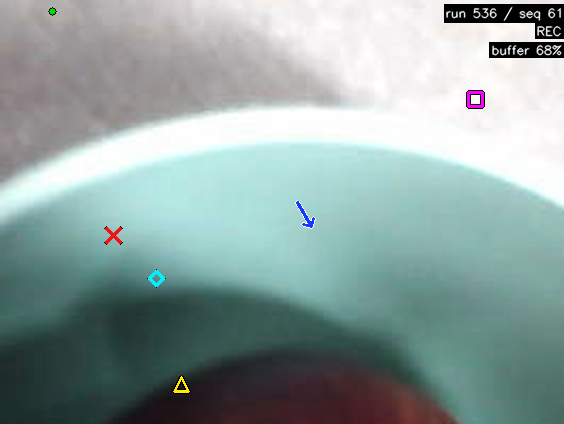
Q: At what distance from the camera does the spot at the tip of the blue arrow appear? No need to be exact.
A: 13 cm
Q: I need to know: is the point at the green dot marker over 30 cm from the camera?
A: Nope
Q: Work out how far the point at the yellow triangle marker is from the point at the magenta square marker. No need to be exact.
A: 8 cm
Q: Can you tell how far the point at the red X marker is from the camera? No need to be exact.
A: 11 cm
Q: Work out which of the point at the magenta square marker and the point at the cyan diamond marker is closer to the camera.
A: The point at the cyan diamond marker
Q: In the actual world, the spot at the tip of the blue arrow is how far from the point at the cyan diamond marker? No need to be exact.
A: 2 cm
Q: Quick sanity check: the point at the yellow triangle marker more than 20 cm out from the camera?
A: Nope
